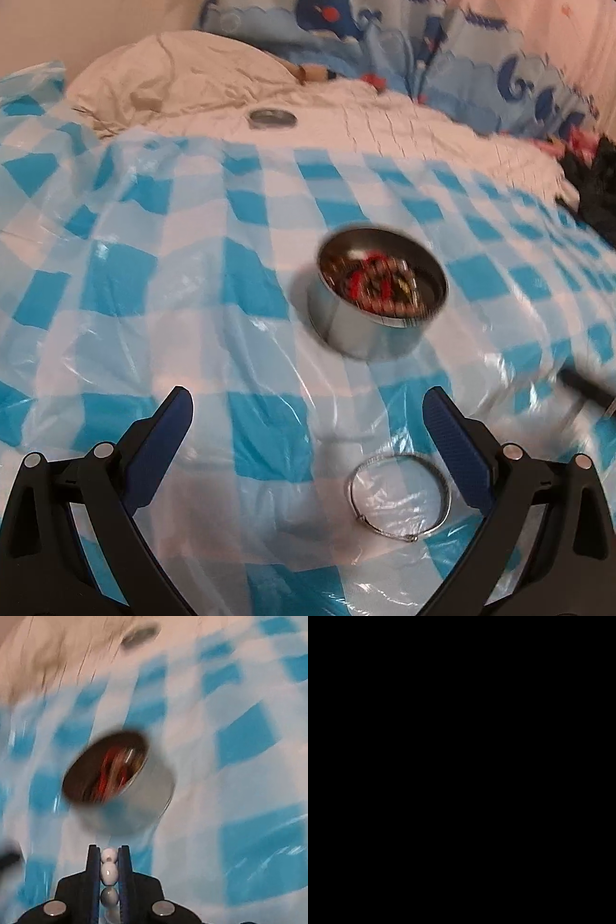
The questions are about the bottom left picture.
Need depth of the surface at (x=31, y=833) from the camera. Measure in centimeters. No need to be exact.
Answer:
27 cm or so.
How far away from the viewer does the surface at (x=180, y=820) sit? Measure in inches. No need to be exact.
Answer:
Somewhere near 8 in.
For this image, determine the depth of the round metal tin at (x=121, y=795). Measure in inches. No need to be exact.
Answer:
It's roughly 8 in from the lens.
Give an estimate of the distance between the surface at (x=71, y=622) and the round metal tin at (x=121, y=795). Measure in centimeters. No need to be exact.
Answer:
Around 80 cm.
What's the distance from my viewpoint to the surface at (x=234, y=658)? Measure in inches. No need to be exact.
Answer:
It's 13 in away.
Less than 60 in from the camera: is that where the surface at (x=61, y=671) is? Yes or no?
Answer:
yes
